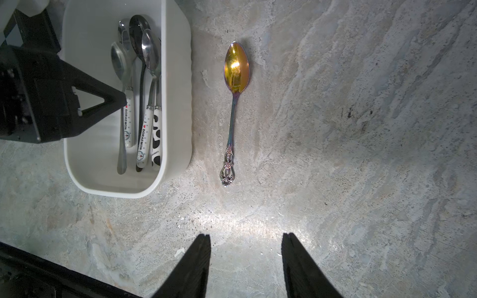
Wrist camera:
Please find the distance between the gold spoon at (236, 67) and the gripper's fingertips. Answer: approximately 0.167 m
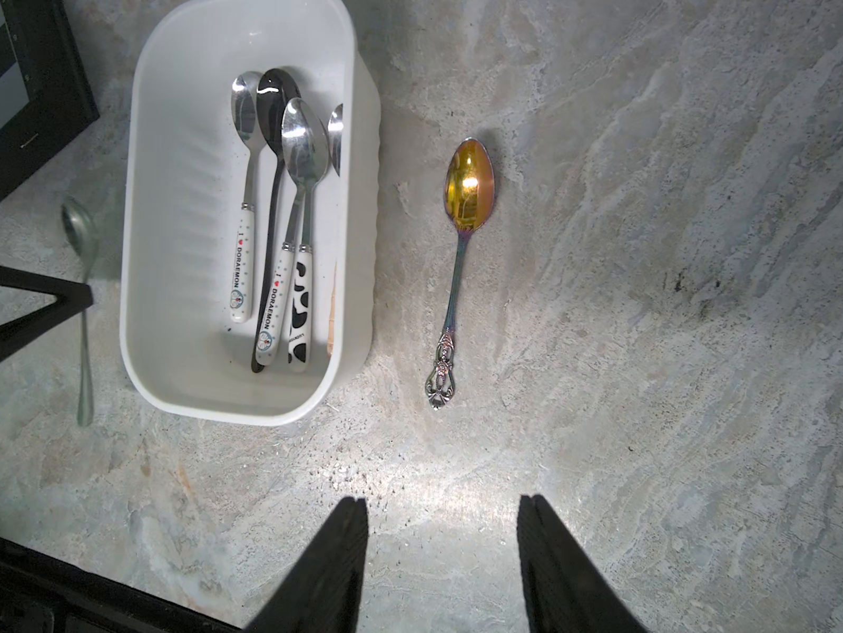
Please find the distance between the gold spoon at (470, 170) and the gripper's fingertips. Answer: approximately 0.180 m
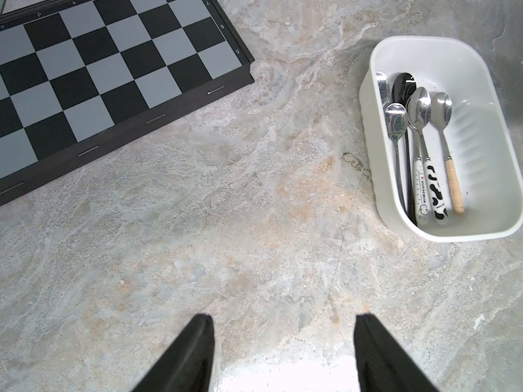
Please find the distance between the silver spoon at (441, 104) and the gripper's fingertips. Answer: approximately 0.386 m
